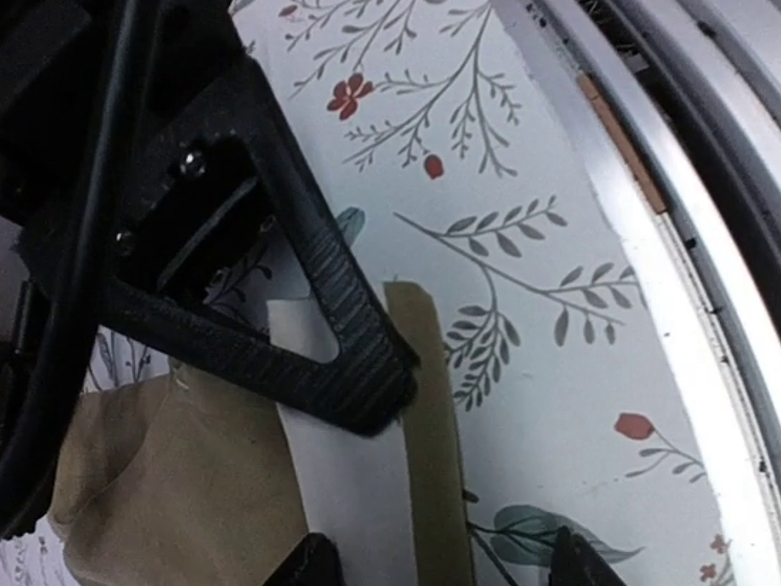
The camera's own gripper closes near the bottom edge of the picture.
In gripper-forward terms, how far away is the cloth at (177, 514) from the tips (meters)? about 0.023 m
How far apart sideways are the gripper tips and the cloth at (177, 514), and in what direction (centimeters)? left by 8.1 cm
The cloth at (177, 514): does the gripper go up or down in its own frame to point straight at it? down
